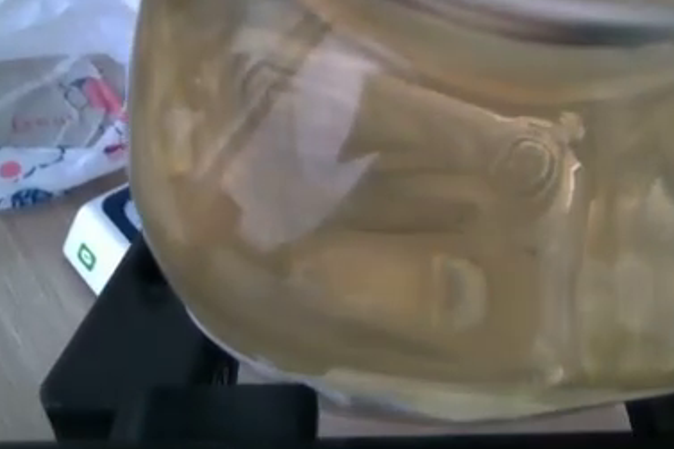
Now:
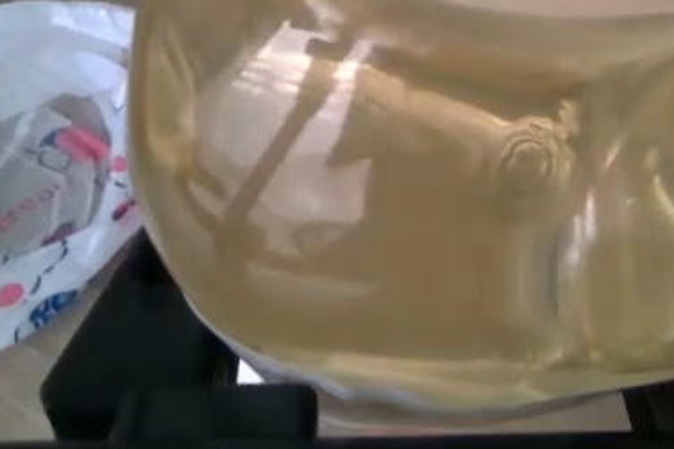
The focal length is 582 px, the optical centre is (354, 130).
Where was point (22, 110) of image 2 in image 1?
[68, 53]
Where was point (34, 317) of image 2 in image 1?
[15, 198]
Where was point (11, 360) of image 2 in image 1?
out of view
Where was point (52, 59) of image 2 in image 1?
[109, 26]
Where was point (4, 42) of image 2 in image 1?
out of view
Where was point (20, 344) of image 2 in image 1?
out of view
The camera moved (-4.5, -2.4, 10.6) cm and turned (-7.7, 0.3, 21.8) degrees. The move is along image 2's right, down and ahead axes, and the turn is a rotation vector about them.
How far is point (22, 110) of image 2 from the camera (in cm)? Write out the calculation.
Same point in image 1: (68, 53)
Lens distortion: small
With the camera's turn undone = (68, 53) rotated by (7.7, -0.3, -21.8) degrees = (37, 89)
Shift in y = 89 - 110 = -21 px
Pixels from centre = 89 - 130 = -41 px
Depth = (focal length · move down - pixels from centre · move ahead) / shift = (582 · (-2.4) - (-41) · 10.6) / (-21) = (-1396.8 - (-434.6)) / (-21) = -962.2 / (-21) = 45.8 cm
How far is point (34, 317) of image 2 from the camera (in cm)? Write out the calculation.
Same point in image 1: (15, 198)
Lens distortion: small
With the camera's turn undone = (15, 198) rotated by (7.7, -0.3, -21.8) degrees = (52, 241)
Shift in y = 241 - 317 = -76 px
Pixels from centre = 241 - 130 = 111 px
Depth = (focal length · move down - pixels from centre · move ahead) / shift = (582 · (-2.4) - 111 · 10.6) / (-76) = (-1396.8 - 1176.6) / (-76) = -2573.4 / (-76) = 33.9 cm
